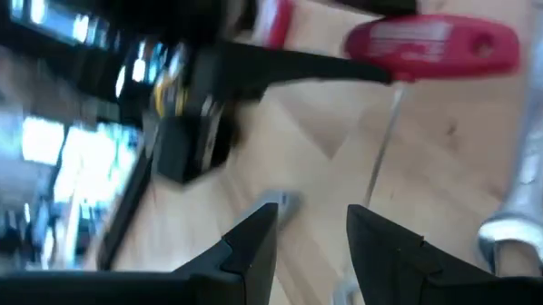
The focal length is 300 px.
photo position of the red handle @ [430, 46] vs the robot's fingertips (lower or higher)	higher
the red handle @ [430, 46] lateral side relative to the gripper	right
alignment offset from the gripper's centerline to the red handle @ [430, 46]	51 mm to the right, 61 mm up
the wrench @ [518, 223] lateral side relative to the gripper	right
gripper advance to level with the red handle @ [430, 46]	38 mm
